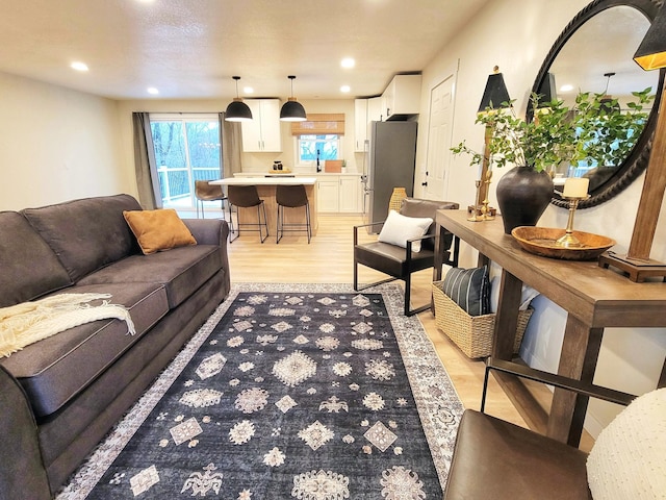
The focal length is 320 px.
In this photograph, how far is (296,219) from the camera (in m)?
5.27

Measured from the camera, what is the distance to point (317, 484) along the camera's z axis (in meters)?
1.22

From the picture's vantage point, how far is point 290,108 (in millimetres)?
4699

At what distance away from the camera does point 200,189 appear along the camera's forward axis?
5.75m

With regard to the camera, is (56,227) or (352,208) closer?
(56,227)

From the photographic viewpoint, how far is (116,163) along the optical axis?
6.93 m

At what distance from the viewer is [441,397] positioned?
5.53 ft

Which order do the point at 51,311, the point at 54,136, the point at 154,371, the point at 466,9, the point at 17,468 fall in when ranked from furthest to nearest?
the point at 54,136 → the point at 466,9 → the point at 154,371 → the point at 51,311 → the point at 17,468

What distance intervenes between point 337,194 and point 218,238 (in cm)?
453

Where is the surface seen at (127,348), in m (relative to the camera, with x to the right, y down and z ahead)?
(-0.97, 0.47, 1.54)

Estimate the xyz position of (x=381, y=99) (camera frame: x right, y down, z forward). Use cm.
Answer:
(90, -279, 603)

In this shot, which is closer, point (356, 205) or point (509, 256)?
point (509, 256)

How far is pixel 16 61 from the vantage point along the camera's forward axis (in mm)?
4082

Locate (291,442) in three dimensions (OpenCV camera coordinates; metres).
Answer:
(-0.18, 0.84, 1.42)

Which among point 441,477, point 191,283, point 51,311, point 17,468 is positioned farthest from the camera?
point 191,283

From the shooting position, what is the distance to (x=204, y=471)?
4.20 ft

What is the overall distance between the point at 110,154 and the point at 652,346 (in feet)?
27.5

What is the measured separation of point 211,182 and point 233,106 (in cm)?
118

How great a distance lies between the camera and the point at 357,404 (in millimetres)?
1635

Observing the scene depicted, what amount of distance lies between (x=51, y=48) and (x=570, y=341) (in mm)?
5247

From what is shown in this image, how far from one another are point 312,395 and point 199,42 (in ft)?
11.9

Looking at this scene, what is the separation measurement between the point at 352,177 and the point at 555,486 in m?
6.48

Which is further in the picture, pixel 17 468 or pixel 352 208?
pixel 352 208
